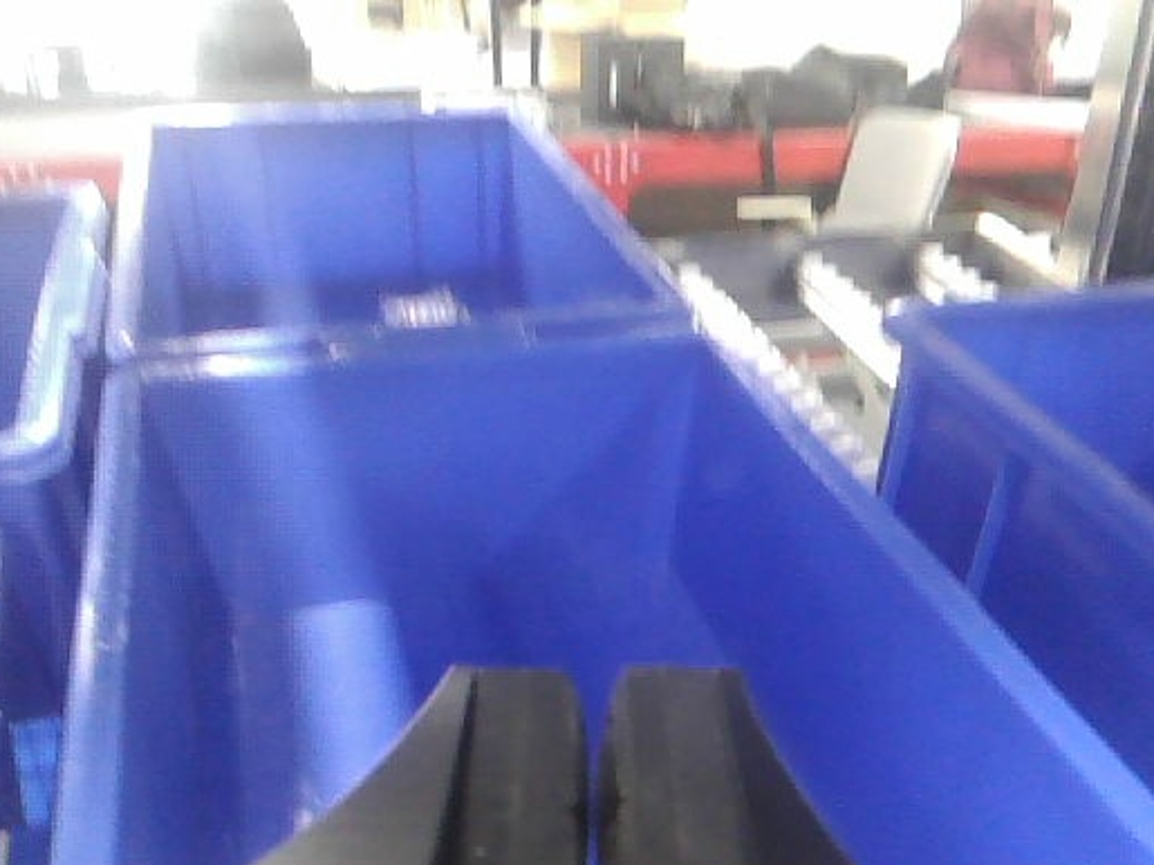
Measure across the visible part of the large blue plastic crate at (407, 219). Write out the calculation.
True size ≈ 34.2 cm
Edges: (119, 236), (609, 208)
Size in the image = √((609 − 119)² + (236 − 208)²) = 491 px
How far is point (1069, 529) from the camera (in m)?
0.562
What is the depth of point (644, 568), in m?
0.719
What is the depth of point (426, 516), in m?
0.667
